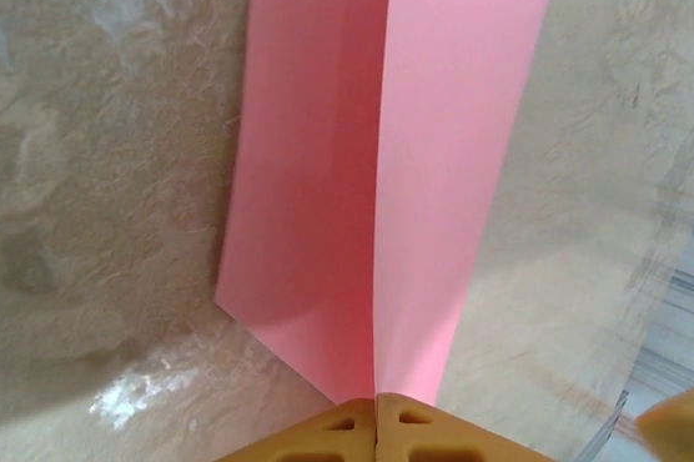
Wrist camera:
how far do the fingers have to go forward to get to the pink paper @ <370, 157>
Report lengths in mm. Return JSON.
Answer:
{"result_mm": 39}
